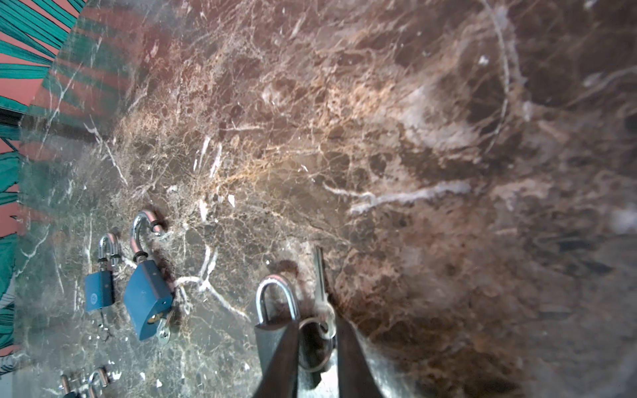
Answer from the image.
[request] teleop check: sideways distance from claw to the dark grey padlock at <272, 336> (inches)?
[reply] 0.8 inches to the left.
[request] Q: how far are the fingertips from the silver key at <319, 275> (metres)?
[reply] Looks like 0.025 metres.
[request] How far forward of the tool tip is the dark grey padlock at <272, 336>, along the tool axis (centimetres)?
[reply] 1.0 centimetres from the fingertips.
